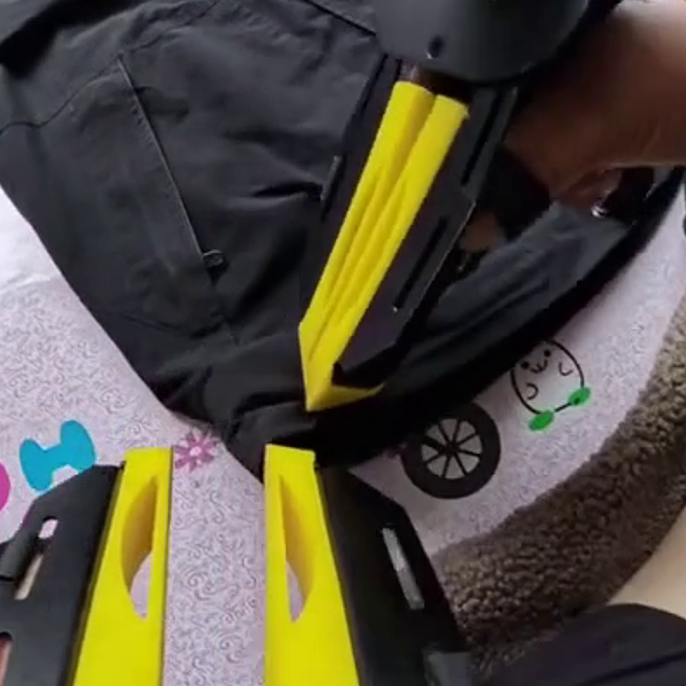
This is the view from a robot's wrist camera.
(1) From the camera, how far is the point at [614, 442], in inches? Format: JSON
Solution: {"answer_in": 9.2}
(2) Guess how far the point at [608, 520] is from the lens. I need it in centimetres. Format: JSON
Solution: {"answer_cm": 21.9}
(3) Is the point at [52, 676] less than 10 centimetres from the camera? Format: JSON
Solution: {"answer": true}
